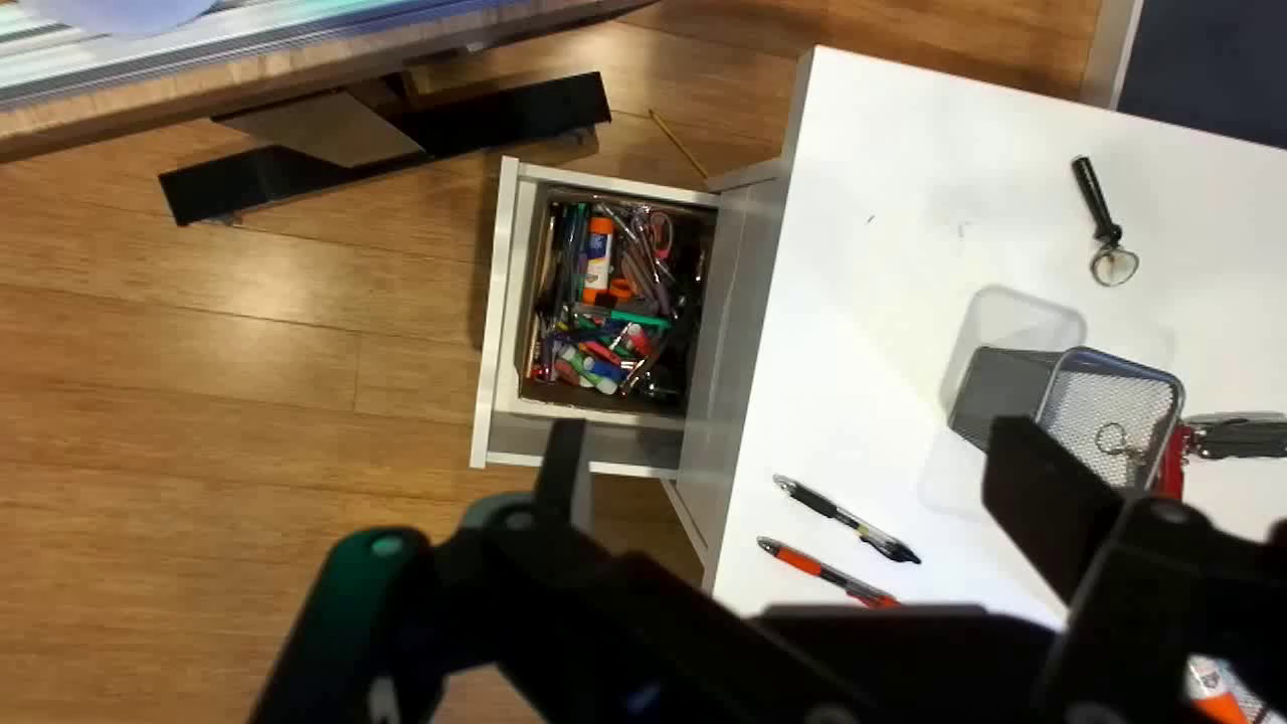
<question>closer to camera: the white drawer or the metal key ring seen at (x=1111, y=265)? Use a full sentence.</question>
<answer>For the white drawer versus the metal key ring seen at (x=1111, y=265), closer to the camera is the metal key ring.</answer>
